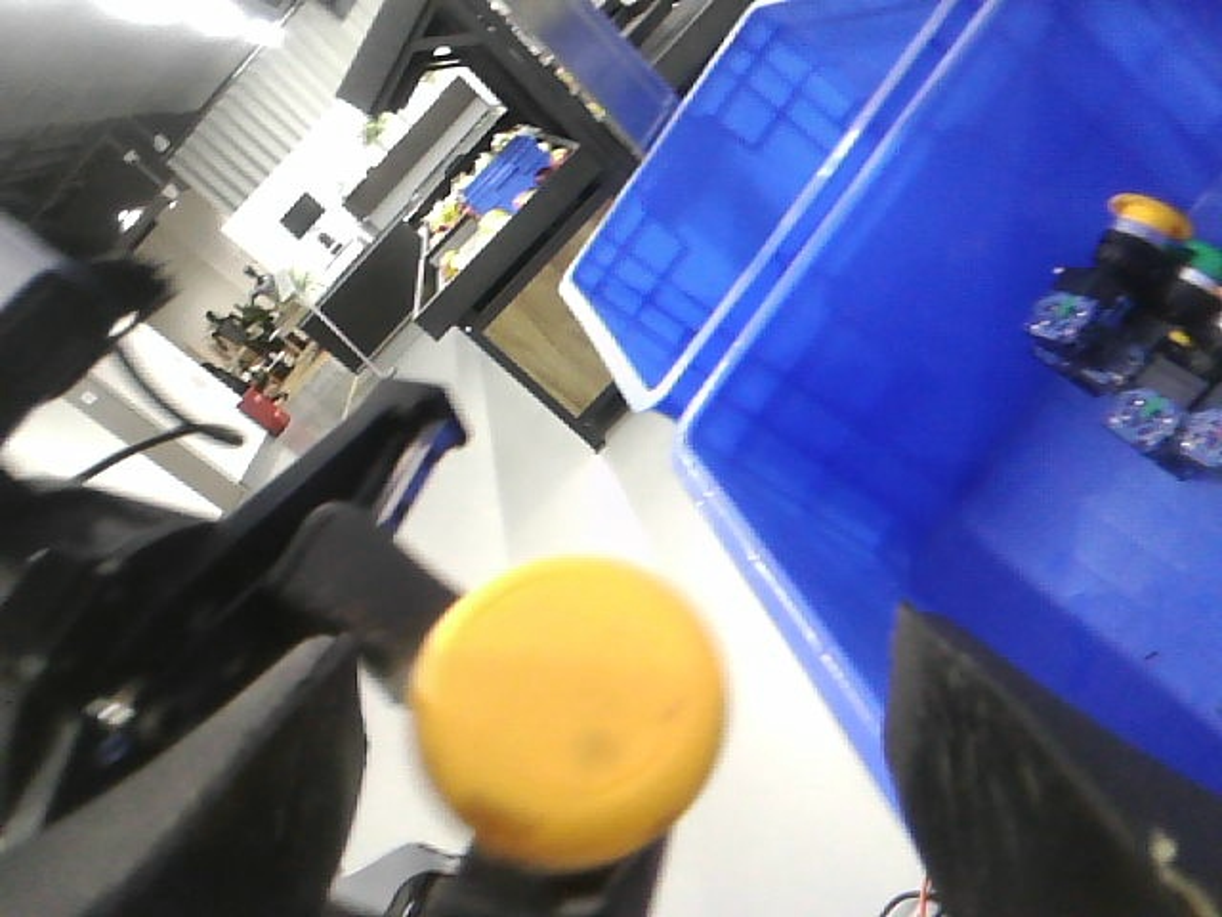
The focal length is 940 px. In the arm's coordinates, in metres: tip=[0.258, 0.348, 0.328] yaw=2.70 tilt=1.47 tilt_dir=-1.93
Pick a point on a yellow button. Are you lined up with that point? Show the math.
Yellow button: pixel (566, 696)
Going straight down, the gripper lands at: (629, 694)
Gap right in the picture: about -0.002 m
Gap up in the picture: about -0.004 m
Picture right, in the arm's axes = (cos(yaw), sin(yaw)) = (cos(2.70), sin(2.70)) = (-0.904, 0.427)
Picture up, in the arm's axes = (-sin(yaw), cos(yaw)) = (-0.427, -0.904)
Move = gap right * picture right + gap up * picture up = -0.002 * (-0.904, 0.427) + (-0.004) * (-0.427, -0.904) = (0.004, 0.003) m
Target = tip + move = (0.258, 0.348) + (0.004, 0.003) = (0.262, 0.351) m
Length of the move = sqrt(0.004^2 + 0.003^2) = 0.005 m
Lined up (within 0.02 m)? 0.005 < 0.02, so yes
